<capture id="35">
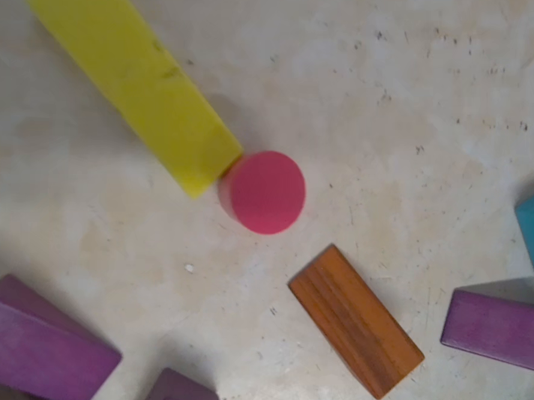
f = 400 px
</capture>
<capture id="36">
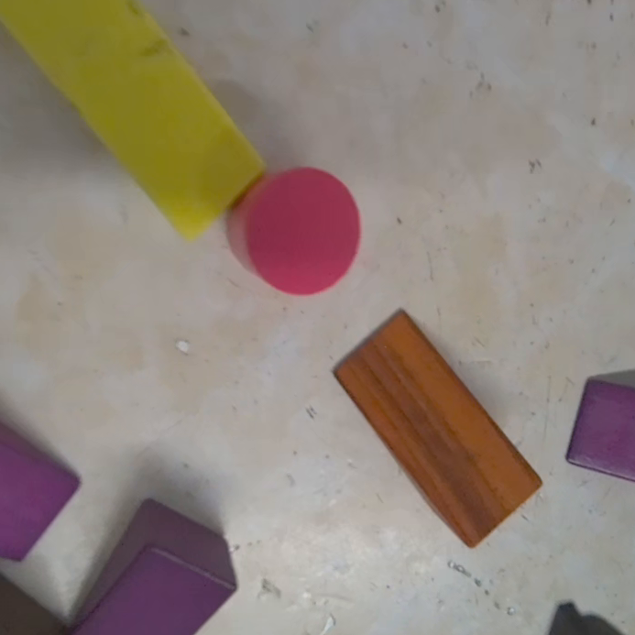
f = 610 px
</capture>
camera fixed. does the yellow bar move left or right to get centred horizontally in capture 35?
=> right
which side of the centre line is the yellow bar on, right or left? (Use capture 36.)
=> left
